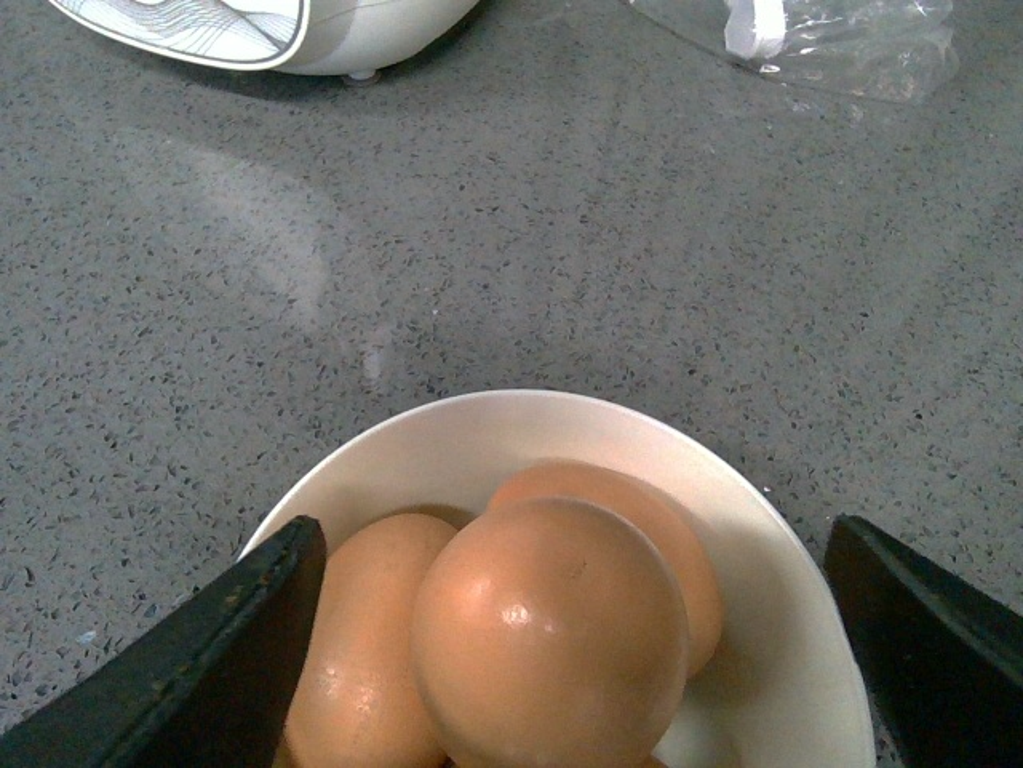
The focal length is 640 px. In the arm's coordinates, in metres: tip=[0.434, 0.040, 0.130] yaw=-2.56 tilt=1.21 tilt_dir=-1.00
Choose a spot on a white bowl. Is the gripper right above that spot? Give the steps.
White bowl: pixel (481, 420)
Going straight down, the gripper lands at: (562, 535)
Error right in the image ≈ -0.015 m
Error up in the image ≈ 0.040 m
Image right, in the arm's axes = (cos(yaw), sin(yaw)) = (cos(-2.56), sin(-2.56)) = (-0.836, -0.549)
Image up, in the arm's axes = (-sin(yaw), cos(yaw)) = (0.549, -0.836)
Move = error right * image right + error up * image up = -0.015 * (-0.836, -0.549) + 0.040 * (0.549, -0.836) = (0.035, -0.025) m
New position = tip + move = (0.434, 0.040) + (0.035, -0.025) = (0.469, 0.015) m
Distance to move = sqrt(0.035^2 + (-0.025)^2) = 0.043 m
Lined up (within 0.02 m)? 0.043 >= 0.02, so no
